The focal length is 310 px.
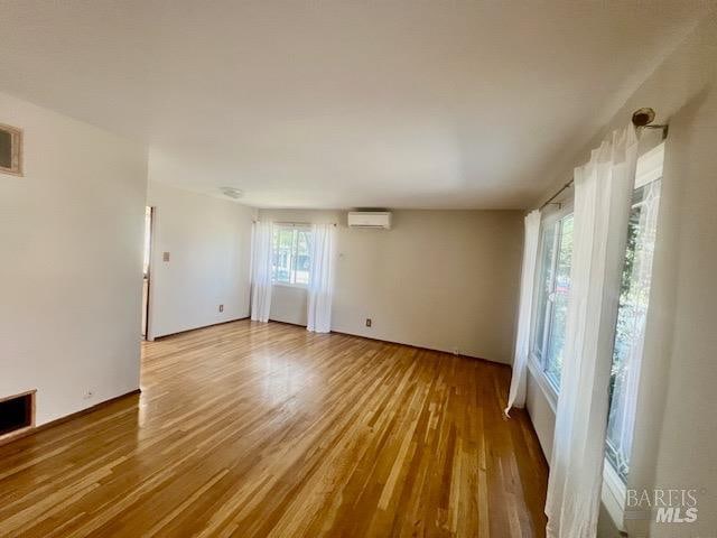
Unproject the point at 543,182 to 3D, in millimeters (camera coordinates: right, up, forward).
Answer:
(1760, 824, 2930)

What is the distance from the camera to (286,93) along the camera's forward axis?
1.61m

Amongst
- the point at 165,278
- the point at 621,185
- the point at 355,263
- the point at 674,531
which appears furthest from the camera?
the point at 355,263

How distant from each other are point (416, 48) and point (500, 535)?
7.76 ft

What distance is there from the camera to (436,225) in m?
4.93

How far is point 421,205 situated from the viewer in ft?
15.3

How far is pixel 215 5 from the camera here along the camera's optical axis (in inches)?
41.1

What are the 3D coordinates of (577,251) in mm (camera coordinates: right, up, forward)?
(1193, 95, 1682)

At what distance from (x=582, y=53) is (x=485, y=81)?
0.35 meters

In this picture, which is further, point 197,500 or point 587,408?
point 197,500

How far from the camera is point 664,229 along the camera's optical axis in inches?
43.1

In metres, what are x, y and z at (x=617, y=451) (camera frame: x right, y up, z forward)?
(1.24, -0.87, 1.47)

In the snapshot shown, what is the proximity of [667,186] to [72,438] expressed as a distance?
3581 mm

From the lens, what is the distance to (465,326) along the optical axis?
15.6 feet

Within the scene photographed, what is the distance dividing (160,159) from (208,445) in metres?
2.64

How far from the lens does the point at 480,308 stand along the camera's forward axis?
4.67 metres

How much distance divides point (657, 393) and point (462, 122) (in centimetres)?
155

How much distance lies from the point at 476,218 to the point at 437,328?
183 centimetres

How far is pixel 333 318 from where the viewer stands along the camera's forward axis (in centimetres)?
571

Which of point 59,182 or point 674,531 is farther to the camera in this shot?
point 59,182

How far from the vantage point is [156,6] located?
107cm

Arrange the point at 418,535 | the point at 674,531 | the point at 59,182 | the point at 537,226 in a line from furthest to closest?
the point at 537,226
the point at 59,182
the point at 418,535
the point at 674,531

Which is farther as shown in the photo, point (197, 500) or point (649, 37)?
point (197, 500)
